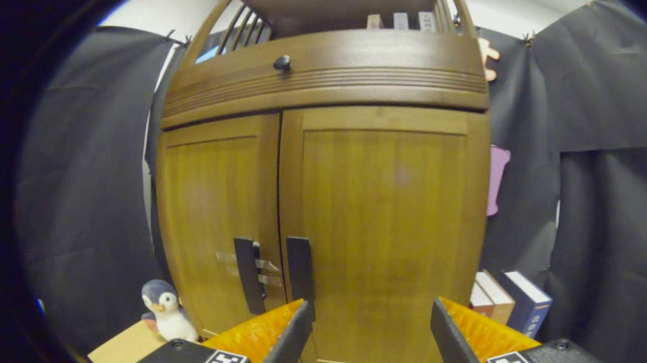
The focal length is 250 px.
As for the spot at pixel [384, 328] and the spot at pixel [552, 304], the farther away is the spot at pixel [552, 304].
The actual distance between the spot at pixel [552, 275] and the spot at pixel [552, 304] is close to 15.4 centimetres.
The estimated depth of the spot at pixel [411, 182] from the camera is 30.8 centimetres.
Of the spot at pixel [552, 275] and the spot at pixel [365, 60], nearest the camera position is the spot at pixel [365, 60].
